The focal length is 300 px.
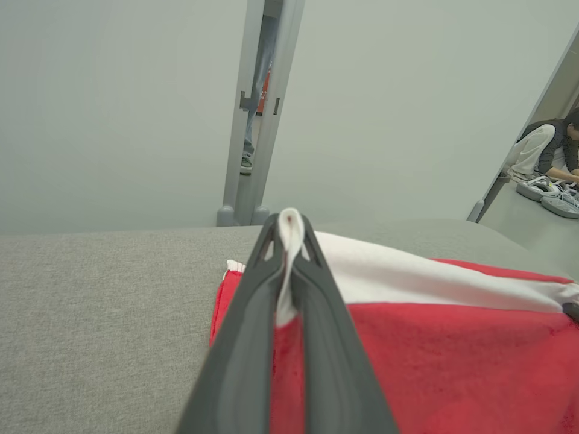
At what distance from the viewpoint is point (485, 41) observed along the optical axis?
748 mm

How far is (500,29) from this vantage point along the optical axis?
2.444 ft

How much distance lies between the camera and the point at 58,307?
227mm

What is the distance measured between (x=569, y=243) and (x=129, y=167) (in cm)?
226.9

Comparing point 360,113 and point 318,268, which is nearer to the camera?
point 318,268

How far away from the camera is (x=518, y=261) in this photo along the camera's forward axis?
0.50m

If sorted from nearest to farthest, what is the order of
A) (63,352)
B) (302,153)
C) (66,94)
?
(63,352), (66,94), (302,153)

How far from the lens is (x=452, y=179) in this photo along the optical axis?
99.7 cm

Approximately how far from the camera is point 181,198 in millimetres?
629

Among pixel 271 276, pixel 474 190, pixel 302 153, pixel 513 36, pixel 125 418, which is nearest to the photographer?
pixel 271 276

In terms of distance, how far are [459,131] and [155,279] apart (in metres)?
0.94

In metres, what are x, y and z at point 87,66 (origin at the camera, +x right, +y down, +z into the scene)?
(-0.322, -0.241, 0.439)

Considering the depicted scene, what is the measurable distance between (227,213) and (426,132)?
59.4 cm

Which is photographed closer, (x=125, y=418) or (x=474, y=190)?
(x=125, y=418)

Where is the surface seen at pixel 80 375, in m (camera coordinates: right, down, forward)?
(-0.140, 0.107, 0.190)

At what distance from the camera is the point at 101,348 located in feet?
0.68

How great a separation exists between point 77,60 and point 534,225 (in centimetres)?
231.8

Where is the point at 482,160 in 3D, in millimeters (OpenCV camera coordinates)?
(659, -193, 1014)

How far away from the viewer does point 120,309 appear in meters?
0.24

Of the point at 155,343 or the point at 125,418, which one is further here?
the point at 155,343

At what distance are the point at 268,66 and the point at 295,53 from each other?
0.06 m

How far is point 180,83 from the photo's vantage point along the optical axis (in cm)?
50.9

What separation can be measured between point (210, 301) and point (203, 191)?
414mm
